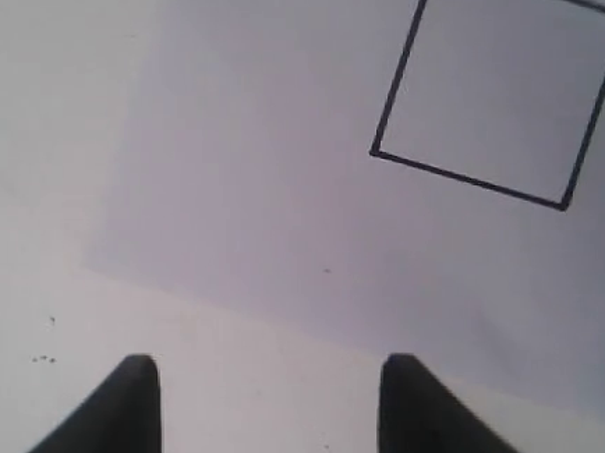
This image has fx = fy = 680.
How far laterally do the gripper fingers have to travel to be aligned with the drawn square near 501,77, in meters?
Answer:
0.093 m to the right
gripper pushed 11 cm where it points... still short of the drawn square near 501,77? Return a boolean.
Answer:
true
